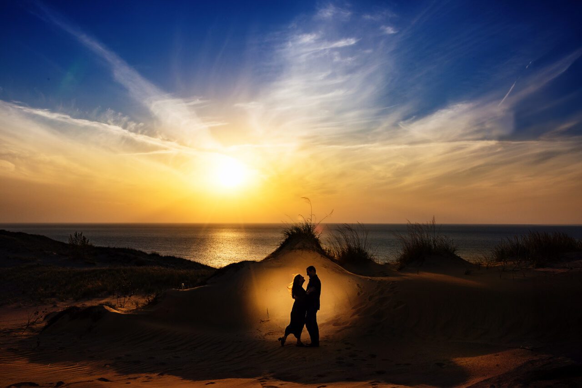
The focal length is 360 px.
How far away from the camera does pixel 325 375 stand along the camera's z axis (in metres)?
6.32

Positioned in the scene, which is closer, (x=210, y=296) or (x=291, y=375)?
(x=291, y=375)

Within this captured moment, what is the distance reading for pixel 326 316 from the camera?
421 inches

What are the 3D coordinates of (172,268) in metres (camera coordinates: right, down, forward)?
(-8.54, 5.38, 26.02)

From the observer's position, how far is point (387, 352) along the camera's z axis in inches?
308

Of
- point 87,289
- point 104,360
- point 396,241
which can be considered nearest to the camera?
point 104,360

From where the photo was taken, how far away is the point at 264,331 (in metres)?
10.1

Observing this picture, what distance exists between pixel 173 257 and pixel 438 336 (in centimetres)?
2851

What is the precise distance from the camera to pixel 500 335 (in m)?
8.73

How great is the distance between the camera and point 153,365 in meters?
7.44

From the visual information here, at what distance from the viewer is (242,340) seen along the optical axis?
30.6ft

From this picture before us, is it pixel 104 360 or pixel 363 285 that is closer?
pixel 104 360

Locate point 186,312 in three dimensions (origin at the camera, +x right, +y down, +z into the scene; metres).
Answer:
(-3.38, 3.85, 11.70)

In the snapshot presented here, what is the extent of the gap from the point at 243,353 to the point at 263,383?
2456 mm

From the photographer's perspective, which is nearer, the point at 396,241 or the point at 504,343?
the point at 504,343

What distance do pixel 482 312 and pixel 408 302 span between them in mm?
1843

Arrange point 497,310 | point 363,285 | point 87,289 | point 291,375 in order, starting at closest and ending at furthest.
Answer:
1. point 291,375
2. point 497,310
3. point 363,285
4. point 87,289

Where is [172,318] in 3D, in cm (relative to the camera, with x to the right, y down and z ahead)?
(-376, 394, 1145)

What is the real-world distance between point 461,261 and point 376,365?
982 centimetres

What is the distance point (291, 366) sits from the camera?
696 cm

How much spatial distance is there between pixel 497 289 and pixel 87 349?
1105 cm

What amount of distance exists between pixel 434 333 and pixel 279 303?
189 inches

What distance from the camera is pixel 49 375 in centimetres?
664
